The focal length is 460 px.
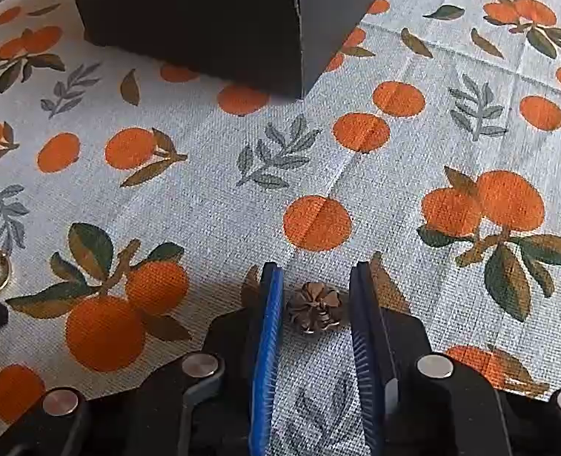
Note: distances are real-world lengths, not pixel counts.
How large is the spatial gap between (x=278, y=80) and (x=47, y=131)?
103 millimetres

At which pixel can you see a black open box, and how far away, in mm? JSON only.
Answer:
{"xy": [244, 23], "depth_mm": 152}

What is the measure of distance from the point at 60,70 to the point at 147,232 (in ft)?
0.38

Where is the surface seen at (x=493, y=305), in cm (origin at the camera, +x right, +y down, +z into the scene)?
(6.2, 2.5, 12.4)

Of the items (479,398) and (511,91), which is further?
(511,91)

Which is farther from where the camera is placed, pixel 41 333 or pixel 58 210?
pixel 58 210

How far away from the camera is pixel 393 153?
158 millimetres

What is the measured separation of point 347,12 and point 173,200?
106mm

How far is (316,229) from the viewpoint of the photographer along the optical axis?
14.3cm

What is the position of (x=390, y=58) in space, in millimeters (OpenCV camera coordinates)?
(48, -74, 186)

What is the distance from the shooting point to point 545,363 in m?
0.11

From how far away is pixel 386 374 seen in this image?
80 millimetres

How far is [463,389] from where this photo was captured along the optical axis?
7.2cm

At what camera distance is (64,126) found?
178 mm

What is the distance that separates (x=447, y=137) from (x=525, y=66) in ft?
0.22

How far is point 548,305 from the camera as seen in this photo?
12.1 centimetres

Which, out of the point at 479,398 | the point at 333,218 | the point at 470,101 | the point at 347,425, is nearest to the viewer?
the point at 479,398

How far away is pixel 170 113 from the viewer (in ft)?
0.58
